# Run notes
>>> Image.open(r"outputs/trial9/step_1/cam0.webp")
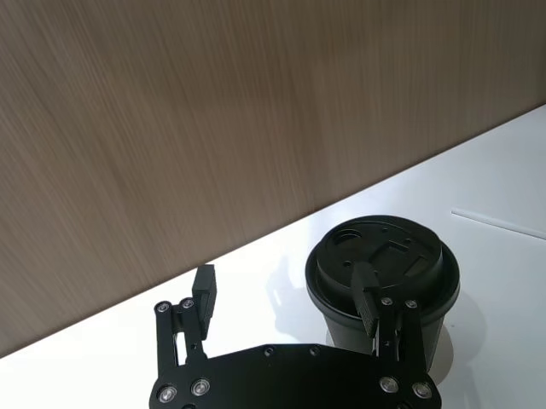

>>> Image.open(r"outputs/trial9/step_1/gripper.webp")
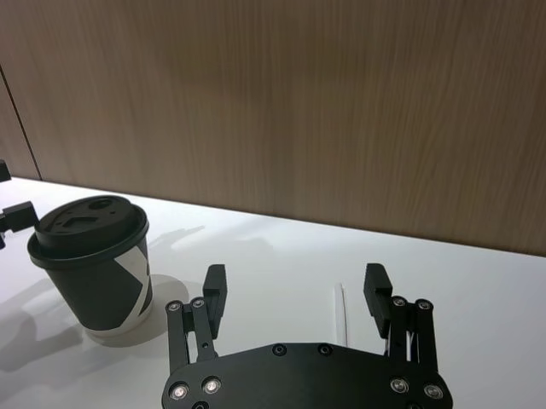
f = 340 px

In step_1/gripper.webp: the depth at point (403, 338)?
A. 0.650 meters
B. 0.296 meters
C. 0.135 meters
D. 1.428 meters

C.

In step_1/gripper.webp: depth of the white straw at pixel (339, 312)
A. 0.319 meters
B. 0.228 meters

A.

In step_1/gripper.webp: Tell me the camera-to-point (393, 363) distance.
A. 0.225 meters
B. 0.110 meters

B.

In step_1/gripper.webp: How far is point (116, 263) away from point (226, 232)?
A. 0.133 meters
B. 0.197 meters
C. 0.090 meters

B.

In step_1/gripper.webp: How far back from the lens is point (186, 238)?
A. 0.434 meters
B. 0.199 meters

A.

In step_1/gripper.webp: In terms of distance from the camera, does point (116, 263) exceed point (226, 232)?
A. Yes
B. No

B.

